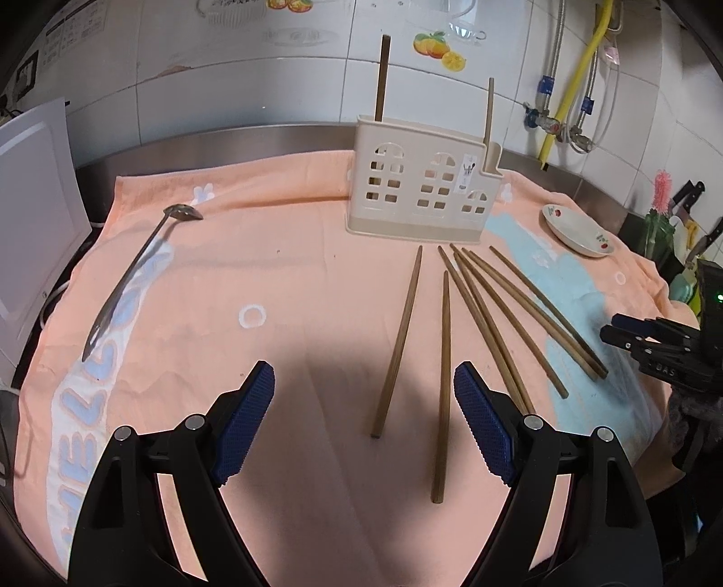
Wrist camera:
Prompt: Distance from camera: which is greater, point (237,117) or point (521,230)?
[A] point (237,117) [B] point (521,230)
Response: B

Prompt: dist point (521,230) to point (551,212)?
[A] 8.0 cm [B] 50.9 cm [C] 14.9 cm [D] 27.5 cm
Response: C

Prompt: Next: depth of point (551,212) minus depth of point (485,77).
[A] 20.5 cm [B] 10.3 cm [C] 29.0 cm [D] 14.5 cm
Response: D

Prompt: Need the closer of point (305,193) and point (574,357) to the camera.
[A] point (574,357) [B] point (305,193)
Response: A

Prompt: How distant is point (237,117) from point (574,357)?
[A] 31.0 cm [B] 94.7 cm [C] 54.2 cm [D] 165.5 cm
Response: C

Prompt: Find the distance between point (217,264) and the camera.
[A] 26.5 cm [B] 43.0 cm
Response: A

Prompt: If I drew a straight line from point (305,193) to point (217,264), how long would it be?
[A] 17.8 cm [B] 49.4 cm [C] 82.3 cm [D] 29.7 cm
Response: A

